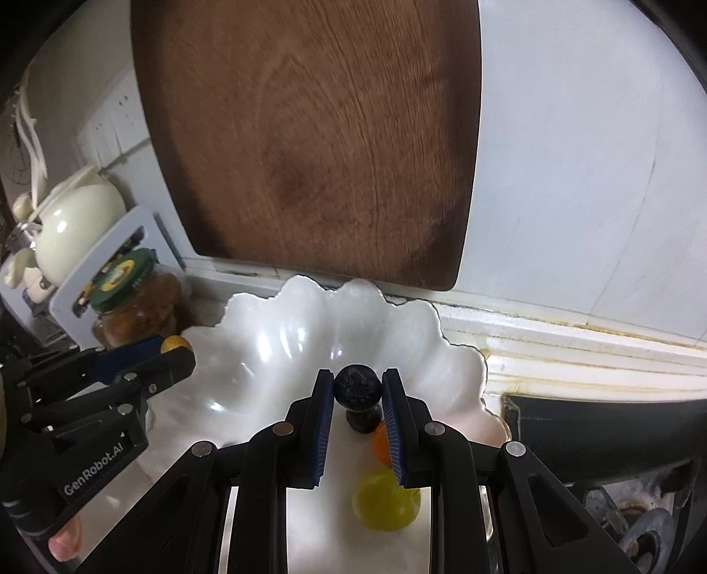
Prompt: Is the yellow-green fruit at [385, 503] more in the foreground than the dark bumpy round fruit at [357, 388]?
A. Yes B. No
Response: B. No

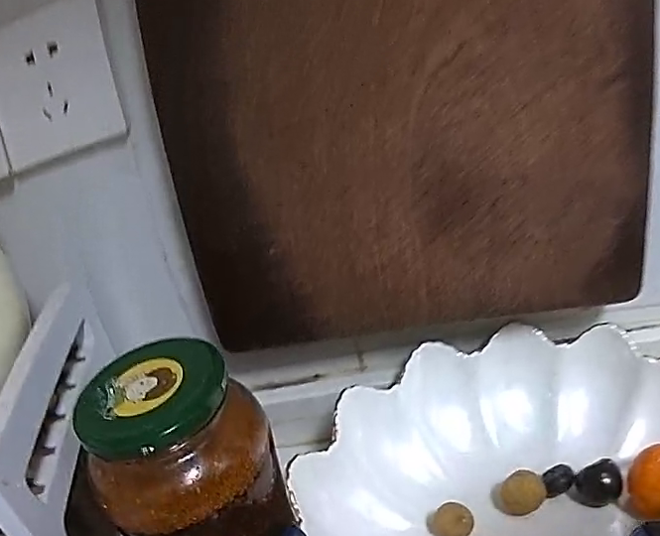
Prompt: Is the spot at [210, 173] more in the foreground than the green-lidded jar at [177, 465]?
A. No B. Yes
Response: A. No

